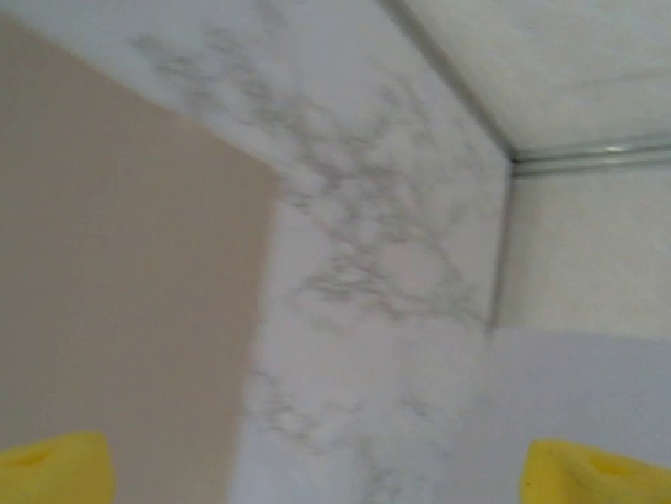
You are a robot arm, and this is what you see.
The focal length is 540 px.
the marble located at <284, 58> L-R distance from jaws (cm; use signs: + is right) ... -2.7
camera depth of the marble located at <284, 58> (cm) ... 38.3
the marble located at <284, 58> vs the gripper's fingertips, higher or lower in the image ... higher
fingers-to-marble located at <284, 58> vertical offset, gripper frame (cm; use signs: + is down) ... -3.1
